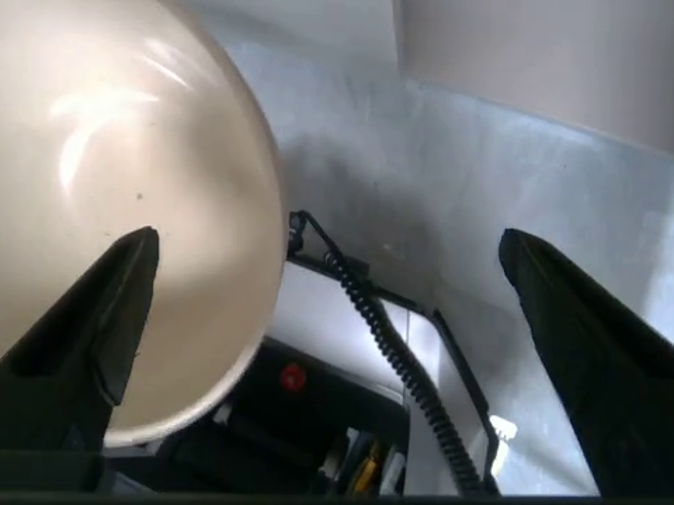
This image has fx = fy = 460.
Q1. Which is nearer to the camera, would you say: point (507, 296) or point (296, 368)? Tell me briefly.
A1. I'd say point (296, 368).

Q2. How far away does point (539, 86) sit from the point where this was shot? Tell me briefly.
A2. Somewhere near 595 mm.

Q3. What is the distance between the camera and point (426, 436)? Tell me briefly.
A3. 494 mm.

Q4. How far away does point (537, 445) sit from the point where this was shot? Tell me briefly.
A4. Close to 721 mm.

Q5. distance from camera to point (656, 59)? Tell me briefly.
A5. 566 mm, roughly.

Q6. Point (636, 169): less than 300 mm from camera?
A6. no

